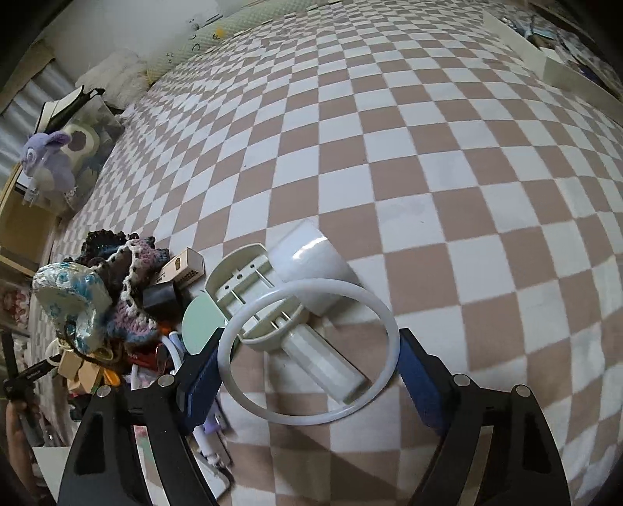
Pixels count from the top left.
Is the spot at pixel 461,125 more than 10 in from where the picture was taken? (yes/no) no
Measure the spot at pixel 461,125 to the spot at pixel 246,100, straight line. Answer in inches. 10.9
Which is the closer of the two, the spot at pixel 256,88 or the spot at pixel 228,436? spot at pixel 228,436
The spot at pixel 246,100: more than 6 in from the lens or not? (yes/no) yes
Need the farther of the spot at pixel 413,92 and the spot at pixel 198,447 from the camera. spot at pixel 413,92
Distance from the spot at pixel 256,88 to the spot at pixel 198,447? Answer in inches. 16.7
What depth does the camera see the spot at pixel 257,435 at? Answer in inches. 4.9
